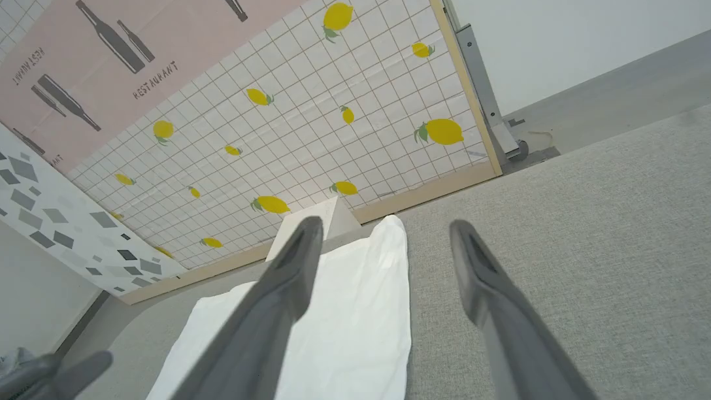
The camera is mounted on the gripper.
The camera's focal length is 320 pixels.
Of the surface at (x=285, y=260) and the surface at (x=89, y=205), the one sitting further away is the surface at (x=89, y=205).
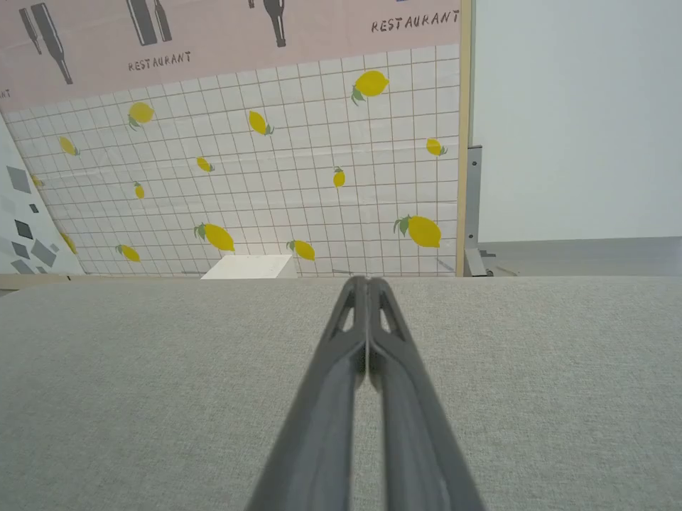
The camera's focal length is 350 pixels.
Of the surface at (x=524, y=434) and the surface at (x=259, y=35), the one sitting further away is the surface at (x=259, y=35).
